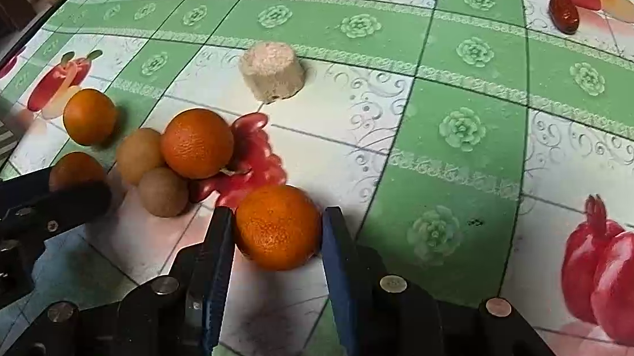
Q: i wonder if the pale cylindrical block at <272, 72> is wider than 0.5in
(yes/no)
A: Yes
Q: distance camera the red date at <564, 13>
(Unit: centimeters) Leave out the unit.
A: 14.3
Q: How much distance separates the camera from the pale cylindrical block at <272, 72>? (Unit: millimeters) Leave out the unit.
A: 164
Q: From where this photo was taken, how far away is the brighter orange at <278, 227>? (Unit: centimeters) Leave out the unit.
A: 10.9
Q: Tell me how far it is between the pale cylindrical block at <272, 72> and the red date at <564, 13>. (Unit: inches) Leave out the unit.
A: 6.9
